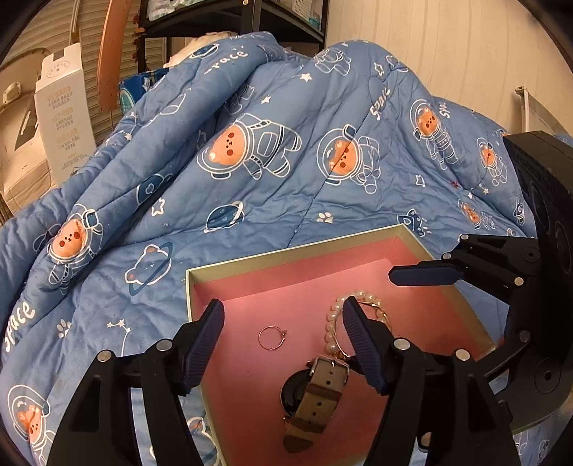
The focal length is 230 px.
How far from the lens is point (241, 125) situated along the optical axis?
0.731 feet

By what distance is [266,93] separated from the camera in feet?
0.77

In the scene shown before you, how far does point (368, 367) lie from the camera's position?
0.239ft

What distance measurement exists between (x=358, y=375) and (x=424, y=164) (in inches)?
13.90

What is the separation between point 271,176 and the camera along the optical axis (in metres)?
0.25

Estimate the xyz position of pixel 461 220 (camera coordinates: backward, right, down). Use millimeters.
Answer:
(-303, 307, -26)

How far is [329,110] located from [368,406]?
0.30 metres

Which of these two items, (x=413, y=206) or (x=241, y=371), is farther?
(x=413, y=206)

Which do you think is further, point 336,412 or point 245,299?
point 245,299

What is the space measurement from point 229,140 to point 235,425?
0.26m

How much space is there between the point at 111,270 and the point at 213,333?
6.51 inches

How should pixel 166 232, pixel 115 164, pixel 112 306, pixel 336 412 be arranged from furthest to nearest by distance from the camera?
pixel 166 232, pixel 115 164, pixel 112 306, pixel 336 412

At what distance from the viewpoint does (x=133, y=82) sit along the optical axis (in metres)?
0.28

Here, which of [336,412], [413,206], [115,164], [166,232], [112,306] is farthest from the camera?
[413,206]

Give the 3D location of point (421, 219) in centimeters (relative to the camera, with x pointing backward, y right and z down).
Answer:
(-29.5, 20.5, -2.3)

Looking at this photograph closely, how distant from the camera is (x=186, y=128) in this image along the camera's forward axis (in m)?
0.21

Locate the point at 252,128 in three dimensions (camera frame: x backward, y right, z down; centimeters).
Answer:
(-22.1, -3.6, -11.3)

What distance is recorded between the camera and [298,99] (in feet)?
0.73

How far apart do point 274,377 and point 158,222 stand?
0.639 ft

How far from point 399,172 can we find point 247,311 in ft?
0.98

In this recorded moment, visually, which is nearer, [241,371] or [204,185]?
[241,371]

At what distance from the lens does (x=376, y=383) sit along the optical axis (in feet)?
0.21

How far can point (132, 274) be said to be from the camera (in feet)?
0.58
